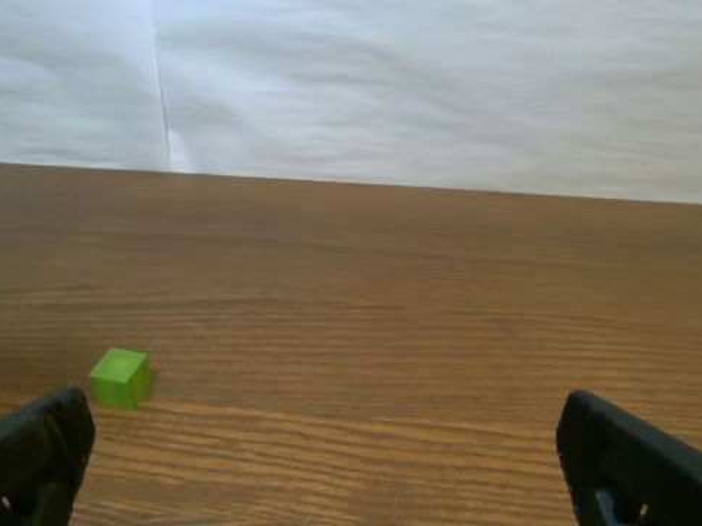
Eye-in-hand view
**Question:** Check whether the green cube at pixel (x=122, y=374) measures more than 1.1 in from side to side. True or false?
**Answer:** True

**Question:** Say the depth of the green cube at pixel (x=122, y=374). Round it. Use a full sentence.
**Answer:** Looking through the camera, the green cube at pixel (x=122, y=374) is about 12 in away.

